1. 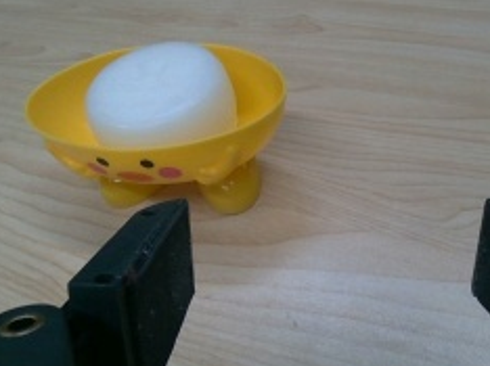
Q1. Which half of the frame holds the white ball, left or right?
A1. left

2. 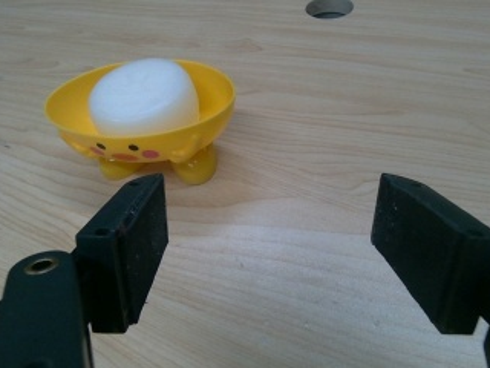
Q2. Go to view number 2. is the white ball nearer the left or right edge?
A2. left

